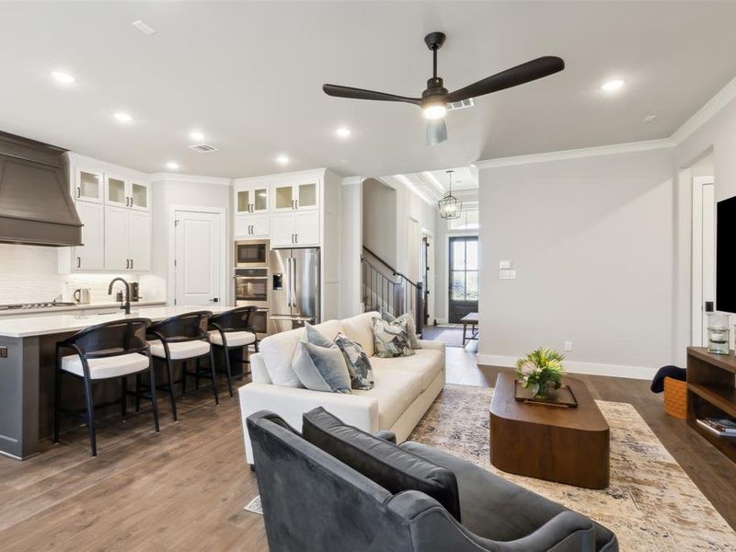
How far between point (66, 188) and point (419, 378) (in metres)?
5.09

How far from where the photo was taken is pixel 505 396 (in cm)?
295

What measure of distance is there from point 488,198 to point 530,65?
3515 mm

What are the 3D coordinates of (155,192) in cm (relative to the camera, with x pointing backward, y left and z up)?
(-628, 341, 133)

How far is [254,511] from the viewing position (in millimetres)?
2131

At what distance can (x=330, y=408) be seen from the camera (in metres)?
2.38

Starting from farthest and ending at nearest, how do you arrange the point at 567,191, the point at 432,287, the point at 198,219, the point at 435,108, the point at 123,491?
1. the point at 432,287
2. the point at 198,219
3. the point at 567,191
4. the point at 435,108
5. the point at 123,491

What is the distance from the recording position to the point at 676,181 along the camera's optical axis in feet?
15.8

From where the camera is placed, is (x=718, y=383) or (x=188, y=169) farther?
(x=188, y=169)

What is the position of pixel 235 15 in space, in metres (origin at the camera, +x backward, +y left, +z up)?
(-2.47, 0.83, 1.63)

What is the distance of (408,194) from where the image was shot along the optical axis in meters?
8.64

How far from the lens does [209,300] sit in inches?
252

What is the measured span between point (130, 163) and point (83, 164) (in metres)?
0.57

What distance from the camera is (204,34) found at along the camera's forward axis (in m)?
2.66

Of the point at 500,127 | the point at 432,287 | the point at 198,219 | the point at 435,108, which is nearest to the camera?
the point at 435,108

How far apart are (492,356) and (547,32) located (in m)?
4.07

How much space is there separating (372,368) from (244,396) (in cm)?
108

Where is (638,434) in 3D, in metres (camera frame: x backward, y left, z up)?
(-3.22, -2.12, -1.25)

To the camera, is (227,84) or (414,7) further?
(227,84)

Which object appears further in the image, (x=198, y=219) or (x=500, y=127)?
(x=198, y=219)

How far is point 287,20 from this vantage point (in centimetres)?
253

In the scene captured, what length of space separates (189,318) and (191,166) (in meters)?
3.11

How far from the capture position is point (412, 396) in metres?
3.03
